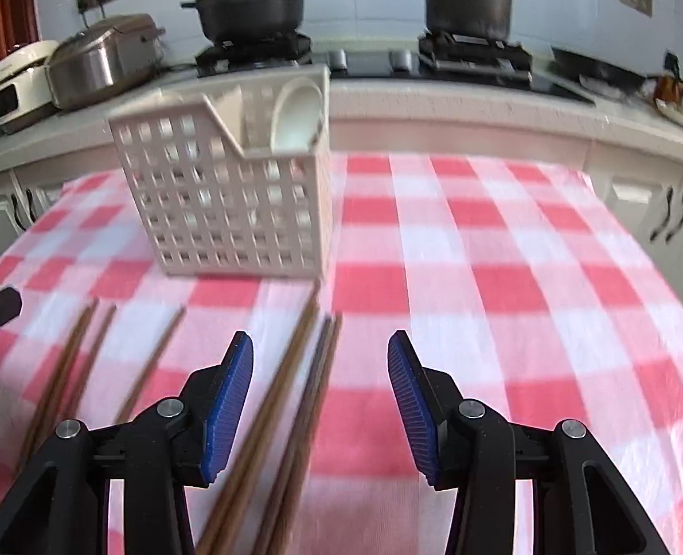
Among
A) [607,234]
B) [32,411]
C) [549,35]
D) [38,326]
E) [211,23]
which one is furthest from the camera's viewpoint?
[549,35]

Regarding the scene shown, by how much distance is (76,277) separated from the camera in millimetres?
284

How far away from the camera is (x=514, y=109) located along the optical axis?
40.0 cm

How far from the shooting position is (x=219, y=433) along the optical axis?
0.08 meters

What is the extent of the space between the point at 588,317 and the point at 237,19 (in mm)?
705

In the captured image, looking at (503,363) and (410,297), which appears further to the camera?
(410,297)

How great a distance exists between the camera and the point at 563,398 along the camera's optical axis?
0.599 feet

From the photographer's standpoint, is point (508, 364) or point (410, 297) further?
point (410, 297)

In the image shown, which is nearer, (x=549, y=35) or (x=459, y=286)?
(x=459, y=286)

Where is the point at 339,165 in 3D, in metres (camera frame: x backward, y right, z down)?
(-0.441, -0.002, -0.144)

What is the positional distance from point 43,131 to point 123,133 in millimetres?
609

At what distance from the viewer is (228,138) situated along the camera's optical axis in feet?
0.63

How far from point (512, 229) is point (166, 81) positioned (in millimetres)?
800

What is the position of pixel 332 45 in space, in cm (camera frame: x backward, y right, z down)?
(-82.4, -1.6, -63.5)

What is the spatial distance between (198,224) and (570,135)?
1.702ft

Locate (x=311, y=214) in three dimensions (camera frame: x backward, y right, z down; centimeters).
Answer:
(-23.0, -2.0, -4.2)

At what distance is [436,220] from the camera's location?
336 mm

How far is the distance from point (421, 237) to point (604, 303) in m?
0.18

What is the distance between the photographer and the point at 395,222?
1.096 feet

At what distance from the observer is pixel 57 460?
5.2 cm

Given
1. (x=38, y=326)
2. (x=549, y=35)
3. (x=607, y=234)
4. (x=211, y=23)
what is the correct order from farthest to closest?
(x=549, y=35) → (x=211, y=23) → (x=607, y=234) → (x=38, y=326)

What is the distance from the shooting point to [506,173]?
0.42 meters

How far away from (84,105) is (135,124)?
0.69 metres
